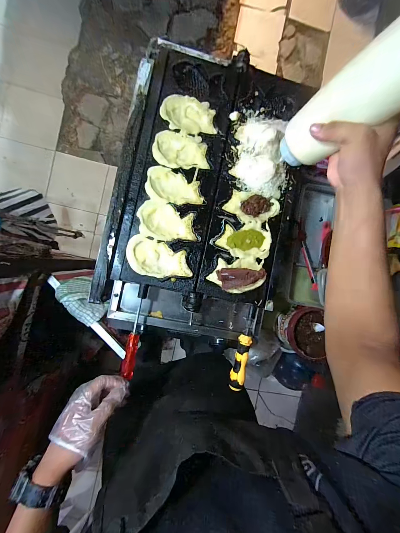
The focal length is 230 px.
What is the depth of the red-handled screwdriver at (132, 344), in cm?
48.0
